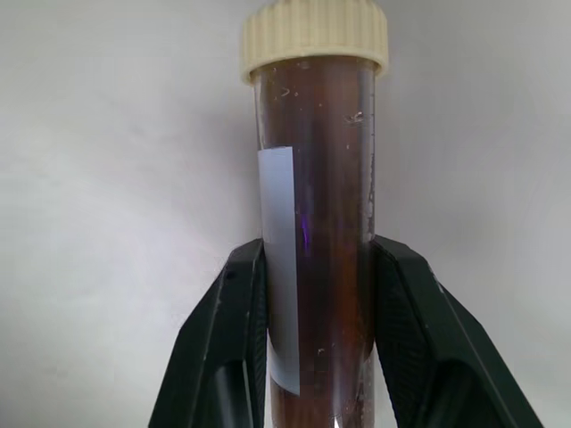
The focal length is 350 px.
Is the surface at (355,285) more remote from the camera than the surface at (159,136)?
nope
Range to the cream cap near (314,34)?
about 68 mm
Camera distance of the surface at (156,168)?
about 113 mm
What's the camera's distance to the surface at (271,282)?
about 81 mm
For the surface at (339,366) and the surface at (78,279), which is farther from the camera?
the surface at (78,279)
